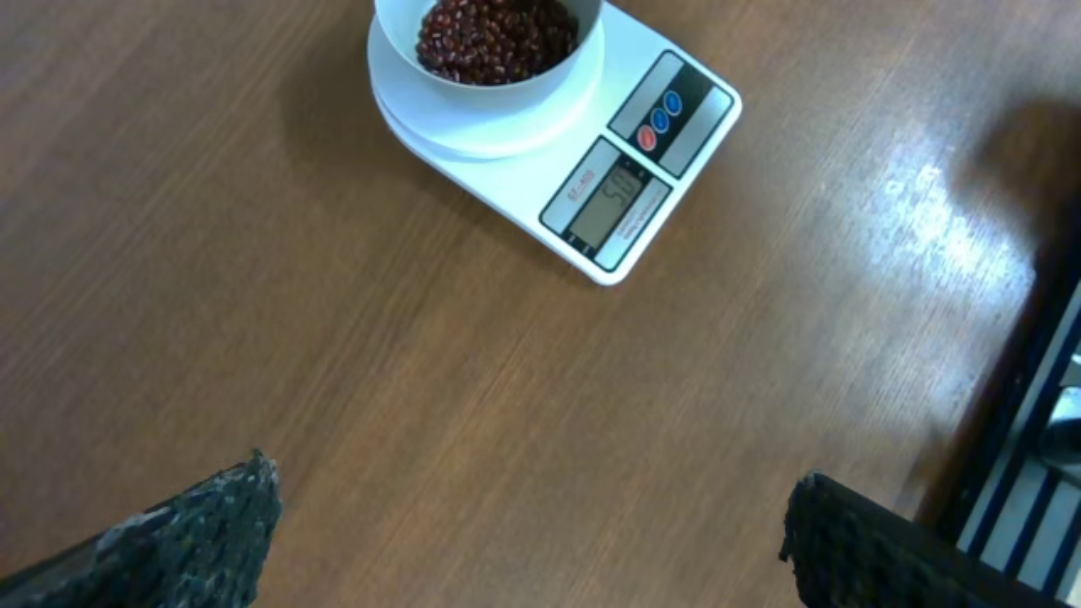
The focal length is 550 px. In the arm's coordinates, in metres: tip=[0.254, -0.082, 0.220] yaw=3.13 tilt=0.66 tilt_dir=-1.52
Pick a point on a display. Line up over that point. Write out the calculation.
Display: pixel (617, 193)
Spot straight below the gripper: (556, 442)
Error right in the picture ≈ 0.036 m
Error up in the picture ≈ 0.147 m
Picture right, in the arm's axes = (cos(yaw), sin(yaw)) = (cos(3.13), sin(3.13)) = (-1.000, 0.012)
Picture up, in the arm's axes = (-sin(yaw), cos(yaw)) = (-0.012, -1.000)
Move = error right × picture right + error up × picture up = 0.036 × (-1.000, 0.012) + 0.147 × (-0.012, -1.000) = (-0.038, -0.147) m
New position = tip + move = (0.254, -0.082) + (-0.038, -0.147) = (0.216, -0.229) m
Length of the move = √((-0.038)² + (-0.147)²) = 0.152 m
Lined up before the move (within 0.02 m)? 0.152 ≥ 0.02, so no
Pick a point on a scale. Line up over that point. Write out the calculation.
Scale: pixel (583, 161)
Spot straight below the gripper: (556, 442)
Error right in the picture ≈ 0.016 m
Error up in the picture ≈ 0.166 m
Picture right, in the arm's axes = (cos(yaw), sin(yaw)) = (cos(3.13), sin(3.13)) = (-1.000, 0.012)
Picture up, in the arm's axes = (-sin(yaw), cos(yaw)) = (-0.012, -1.000)
Move = error right × picture right + error up × picture up = 0.016 × (-1.000, 0.012) + 0.166 × (-0.012, -1.000) = (-0.018, -0.166) m
New position = tip + move = (0.254, -0.082) + (-0.018, -0.166) = (0.236, -0.248) m
Length of the move = √((-0.018)² + (-0.166)²) = 0.167 m
Lined up before the move (within 0.02 m)? 0.167 ≥ 0.02, so no
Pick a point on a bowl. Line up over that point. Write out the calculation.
Bowl: pixel (527, 90)
Spot straight below the gripper: (556, 442)
Error right in the picture ≈ -0.014 m
Error up in the picture ≈ 0.180 m
Picture right, in the arm's axes = (cos(yaw), sin(yaw)) = (cos(3.13), sin(3.13)) = (-1.000, 0.012)
Picture up, in the arm's axes = (-sin(yaw), cos(yaw)) = (-0.012, -1.000)
Move = error right × picture right + error up × picture up = -0.014 × (-1.000, 0.012) + 0.180 × (-0.012, -1.000) = (0.012, -0.180) m
New position = tip + move = (0.254, -0.082) + (0.012, -0.180) = (0.266, -0.262) m
Length of the move = √(0.012² + (-0.180)²) = 0.180 m
Lined up before the move (within 0.02 m)? 0.180 ≥ 0.02, so no
